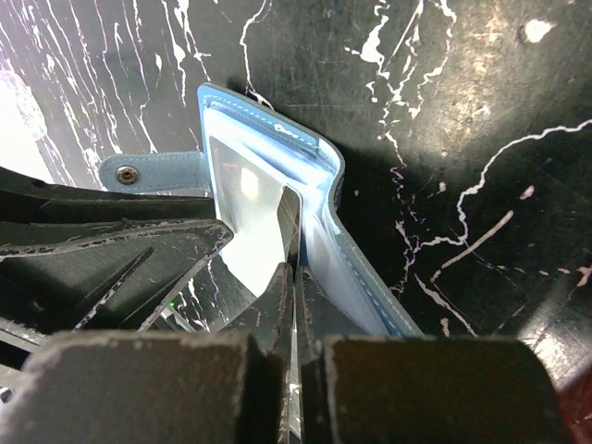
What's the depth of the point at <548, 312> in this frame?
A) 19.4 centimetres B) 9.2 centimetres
B) 9.2 centimetres
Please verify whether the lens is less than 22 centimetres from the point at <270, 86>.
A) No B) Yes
B) Yes
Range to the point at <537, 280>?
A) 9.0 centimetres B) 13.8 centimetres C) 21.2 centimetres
A) 9.0 centimetres
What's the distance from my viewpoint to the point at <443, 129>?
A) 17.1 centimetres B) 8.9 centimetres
B) 8.9 centimetres
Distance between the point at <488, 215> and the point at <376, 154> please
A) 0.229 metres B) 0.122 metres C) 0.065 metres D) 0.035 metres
D) 0.035 metres
